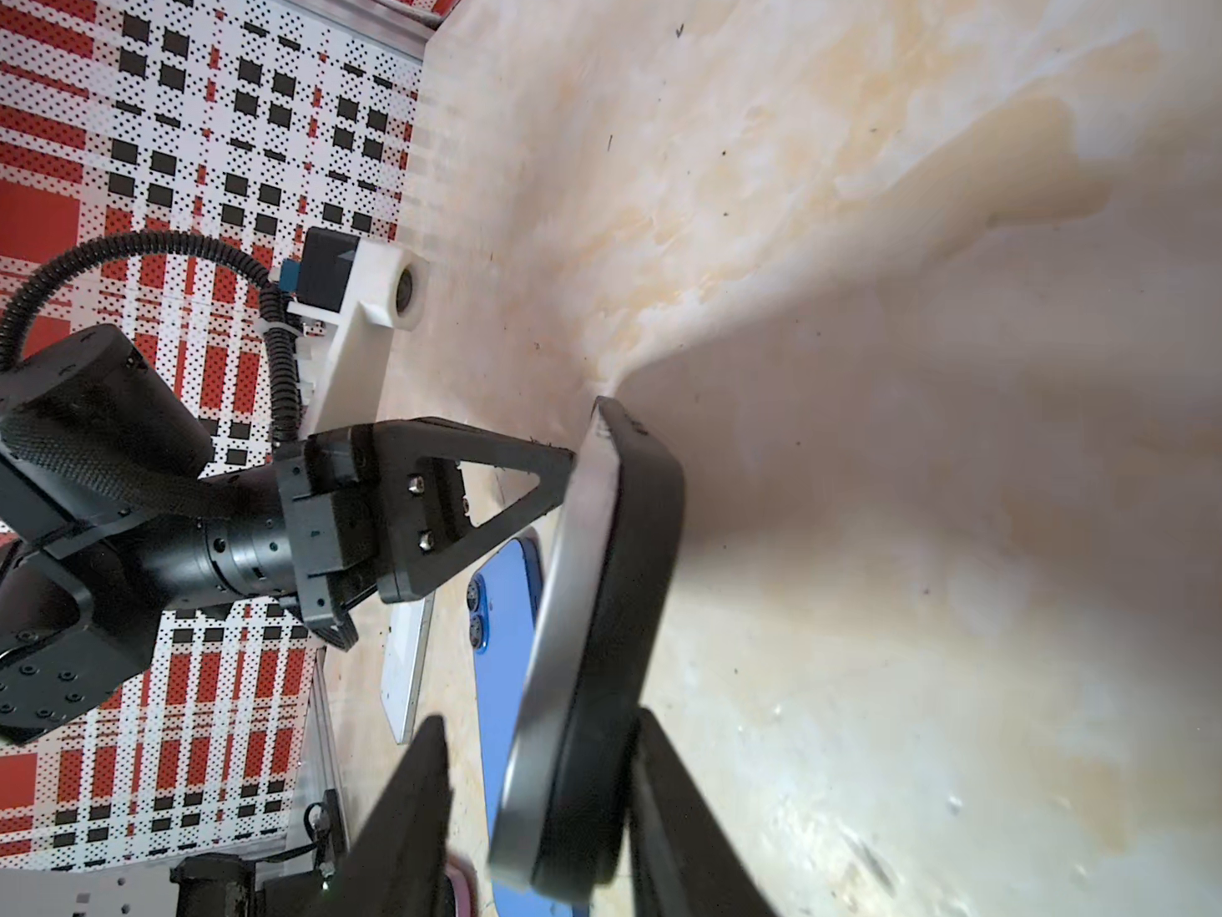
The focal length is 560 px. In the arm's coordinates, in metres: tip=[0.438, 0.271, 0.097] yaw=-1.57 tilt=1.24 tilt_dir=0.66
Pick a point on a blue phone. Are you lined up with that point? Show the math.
Blue phone: at (502, 635)
Going straight down, the gripper lands at: (834, 723)
Gap right in the picture: about -0.165 m
Gap up in the picture: about 0.025 m
Picture right, in the arm's axes = (cos(yaw), sin(yaw)) = (cos(-1.57), sin(-1.57)) = (0.001, -1.000)
Picture up, in the arm's axes = (-sin(yaw), cos(yaw)) = (1.000, 0.001)
Move = gap right * picture right + gap up * picture up = -0.165 * (0.001, -1.000) + 0.025 * (1.000, 0.001) = (0.025, 0.165) m
New position = tip + move = (0.438, 0.271) + (0.025, 0.165) = (0.463, 0.436) m
Length of the move = sqrt(0.025^2 + 0.165^2) = 0.167 m
Lined up (within 0.02 m)? 0.167 >= 0.02, so no
